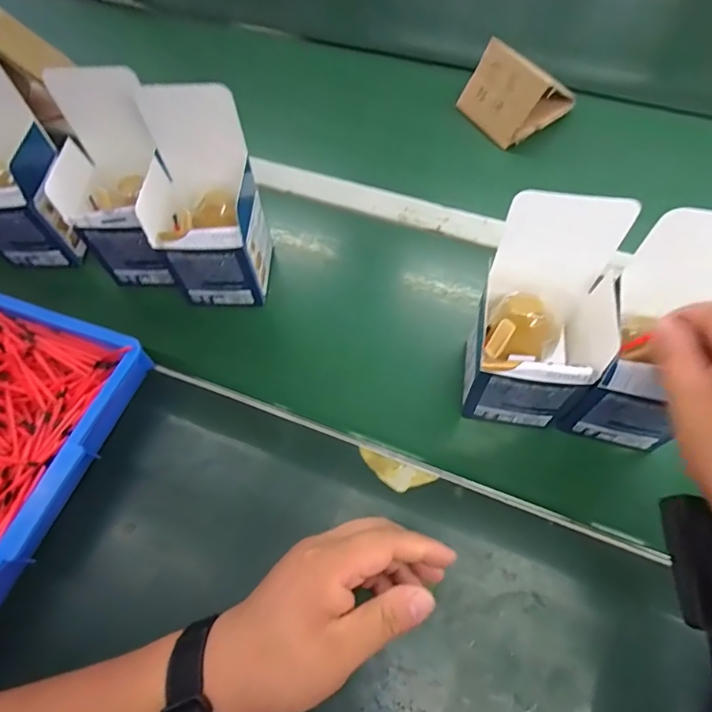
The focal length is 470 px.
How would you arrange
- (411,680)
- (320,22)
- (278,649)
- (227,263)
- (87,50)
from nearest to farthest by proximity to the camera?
(278,649) → (411,680) → (227,263) → (320,22) → (87,50)

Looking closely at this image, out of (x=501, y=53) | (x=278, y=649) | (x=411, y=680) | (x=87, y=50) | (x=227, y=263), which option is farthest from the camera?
(x=87, y=50)

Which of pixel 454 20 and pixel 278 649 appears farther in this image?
pixel 454 20

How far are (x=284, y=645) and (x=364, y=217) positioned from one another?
0.986m

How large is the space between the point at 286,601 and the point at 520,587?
0.194m

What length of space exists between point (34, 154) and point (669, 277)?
561 millimetres

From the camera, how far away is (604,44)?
0.813 metres

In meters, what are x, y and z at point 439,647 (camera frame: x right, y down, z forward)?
(0.061, 0.213, 0.344)

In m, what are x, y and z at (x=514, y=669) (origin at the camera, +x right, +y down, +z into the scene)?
(0.113, 0.223, 0.335)

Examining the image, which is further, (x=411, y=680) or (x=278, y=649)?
(x=411, y=680)

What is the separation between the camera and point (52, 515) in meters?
0.370

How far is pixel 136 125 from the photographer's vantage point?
0.416 m

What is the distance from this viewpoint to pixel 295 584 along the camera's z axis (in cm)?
26.4

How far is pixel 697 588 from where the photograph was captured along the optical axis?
0.825ft

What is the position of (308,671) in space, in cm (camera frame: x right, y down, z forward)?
(-2.6, 17.0, 25.3)

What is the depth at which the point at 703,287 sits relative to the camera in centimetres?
33.4

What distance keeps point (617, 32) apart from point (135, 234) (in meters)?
0.857

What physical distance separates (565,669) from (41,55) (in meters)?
0.986

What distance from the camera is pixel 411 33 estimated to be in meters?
0.779

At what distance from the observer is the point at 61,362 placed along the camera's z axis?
1.398ft

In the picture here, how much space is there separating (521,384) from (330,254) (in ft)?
0.889

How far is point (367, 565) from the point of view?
10.59 inches
